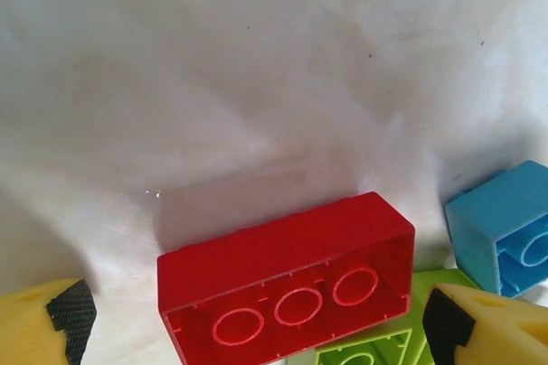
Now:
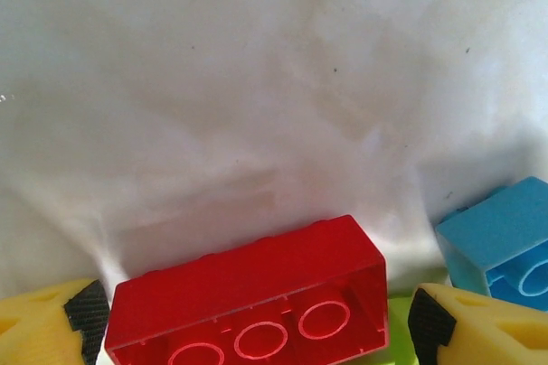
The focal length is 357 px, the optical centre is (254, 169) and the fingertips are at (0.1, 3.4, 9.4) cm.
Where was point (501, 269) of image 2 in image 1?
[505, 242]
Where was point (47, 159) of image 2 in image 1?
[102, 131]
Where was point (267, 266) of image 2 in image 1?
[304, 236]
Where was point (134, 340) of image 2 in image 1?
[187, 303]
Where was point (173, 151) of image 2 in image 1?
[219, 128]
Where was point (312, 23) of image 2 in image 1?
[354, 10]
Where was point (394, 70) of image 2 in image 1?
[420, 58]
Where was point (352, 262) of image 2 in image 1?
[383, 231]
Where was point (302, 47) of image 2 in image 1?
[343, 33]
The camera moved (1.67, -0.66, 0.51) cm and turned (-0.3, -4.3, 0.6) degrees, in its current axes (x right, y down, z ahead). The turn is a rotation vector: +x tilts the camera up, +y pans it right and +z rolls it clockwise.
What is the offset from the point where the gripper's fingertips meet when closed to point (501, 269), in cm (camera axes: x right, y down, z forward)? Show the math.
Match in image 1: (505, 242)
Lens distortion: small
With the camera's turn undone = (505, 242) rotated by (0.3, 4.3, -0.6) degrees = (548, 241)
Shift in x = 548 - 501 = 47 px
Pixels from centre = 548 - 254 = 294 px
Depth = (focal length * move right - pixels from centre * move ahead) / shift = (357 * 1.67 - 294 * 0.51) / 47 = (596.19 - 149.94) / 47 = 446.25 / 47 = 9.5 cm
Right of the camera = (x - centre x) * depth / focal length = (501 - 254) * 9.5 / 357 = 6.6 cm
Down from the camera = (y - centre y) * depth / focal length = (269 - 169) * 9.5 / 357 = 2.7 cm
From the fingertips = (right, down, depth) - fingertips = (6.6, 2.7, 9.5) - (0.1, 3.4, 9.4) = (6.5, -0.7, 0.1) cm
Would closing now pinch that exact spot? no
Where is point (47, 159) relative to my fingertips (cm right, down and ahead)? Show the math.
Match in image 1: (102, 131)
Lens distortion: small
With the camera's turn undone = (102, 131) rotated by (0.3, 4.3, -0.6) degrees = (132, 132)
Shift in x = 132 - 47 = 85 px
Pixels from centre = 132 - 254 = -122 px
Depth = (focal length * move right - pixels from centre * move ahead) / shift = (357 * 1.67 - (-122) * 0.51) / 85 = (596.19 - (-62.22)) / 85 = 658.41 / 85 = 7.7 cm
Right of the camera = (x - centre x) * depth / focal length = (47 - 254) * 7.7 / 357 = -4.5 cm
Down from the camera = (y - centre y) * depth / focal length = (159 - 169) * 7.7 / 357 = -0.2 cm
From the fingertips = (right, down, depth) - fingertips = (-4.5, -0.2, 7.7) - (0.1, 3.4, 9.4) = (-4.6, -3.6, -1.7) cm
Would closing now pinch that exact spot? no
